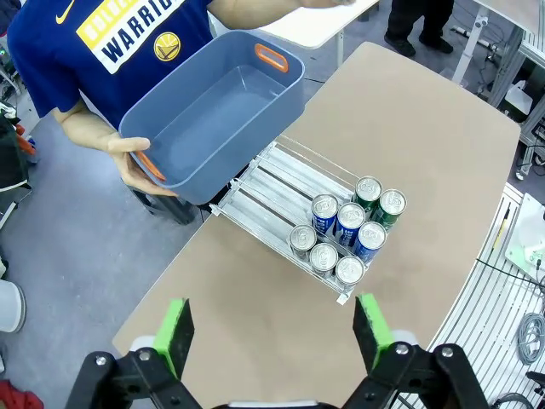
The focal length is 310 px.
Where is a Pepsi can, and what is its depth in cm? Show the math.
Pixel: (324, 204)
Edges: (312, 214), (336, 214)
Apparent size = 336 − 312 = 24 px
Real size ≈ 4.4 cm
Distance = focal length × real size / apparent size = 310 × 4.4 / 24 = 56.8 cm
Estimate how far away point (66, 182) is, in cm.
198.7
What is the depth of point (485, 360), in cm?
62.5
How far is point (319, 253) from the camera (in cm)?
55.0
